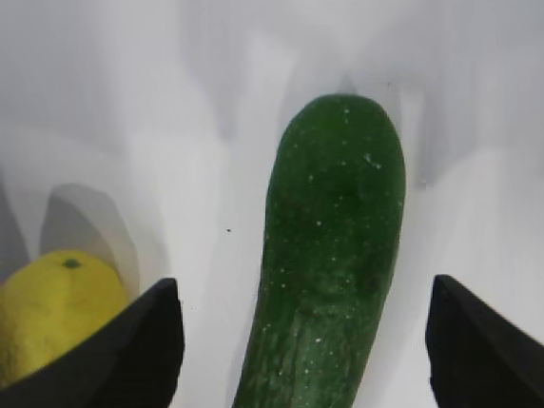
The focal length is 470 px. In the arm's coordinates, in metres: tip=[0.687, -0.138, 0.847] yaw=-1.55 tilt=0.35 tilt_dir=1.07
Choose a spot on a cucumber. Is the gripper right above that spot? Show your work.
Cucumber: pixel (328, 285)
Going straight down, the gripper lands at: (316, 285)
Offset right in the picture ≈ 0.003 m
Offset up in the picture ≈ 0.001 m
Picture right, in the arm's axes = (cos(yaw), sin(yaw)) = (cos(-1.55), sin(-1.55)) = (0.021, -1.000)
Picture up, in the arm's axes = (-sin(yaw), cos(yaw)) = (1.000, 0.021)
Move = offset right × picture right + offset up × picture up = 0.003 × (0.021, -1.000) + 0.001 × (1.000, 0.021) = (0.001, -0.003) m
Goal = tip + move = (0.687, -0.138) + (0.001, -0.003) = (0.688, -0.141) m
Distance to move = √(0.001² + (-0.003)²) = 0.003 m
Lined up (within 0.02 m)? 0.003 < 0.02, so yes
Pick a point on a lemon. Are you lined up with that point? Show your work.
Lemon: pixel (52, 309)
Going straight down, the gripper lands at: (316, 285)
Offset right in the picture ≈ -0.097 m
Offset up in the picture ≈ -0.020 m
Picture right, in the arm's axes = (cos(yaw), sin(yaw)) = (cos(-1.55), sin(-1.55)) = (0.021, -1.000)
Picture up, in the arm's axes = (-sin(yaw), cos(yaw)) = (1.000, 0.021)
Move = offset right × picture right + offset up × picture up = -0.097 × (0.021, -1.000) + (-0.020) × (1.000, 0.021) = (-0.022, 0.097) m
Goal = tip + move = (0.687, -0.138) + (-0.022, 0.097) = (0.665, -0.041) m
Distance to move = √((-0.022)² + 0.097²) = 0.099 m
Lined up (within 0.02 m)? 0.099 ≥ 0.02, so no
